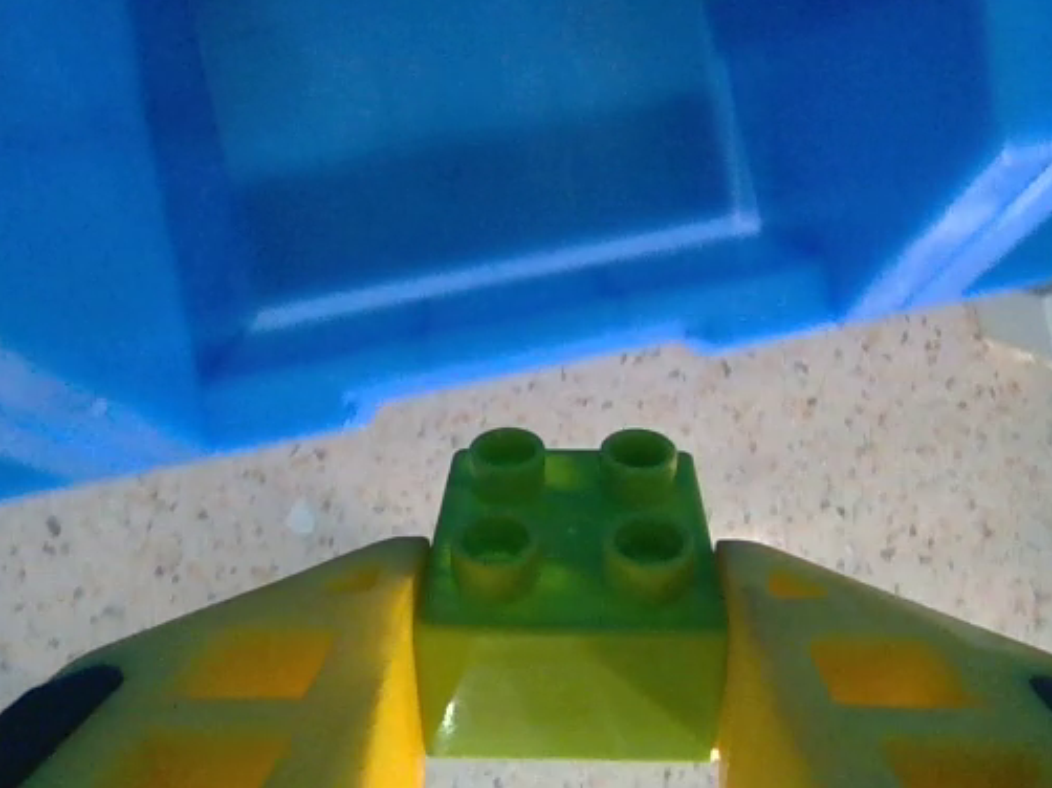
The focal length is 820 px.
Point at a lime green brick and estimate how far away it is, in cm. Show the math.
Location: (571, 594)
Edges: (422, 591), (722, 598)
Size in pixels = √((722 − 422)² + (598 − 591)²) = 300 px
Actual size ≈ 2.9 cm
Depth = focal length × actual size / size in pixels = 820 × 2.9 / 300 = 7.9 cm
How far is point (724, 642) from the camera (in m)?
0.07
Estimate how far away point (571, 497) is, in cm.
9.8
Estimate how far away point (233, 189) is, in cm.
20.0
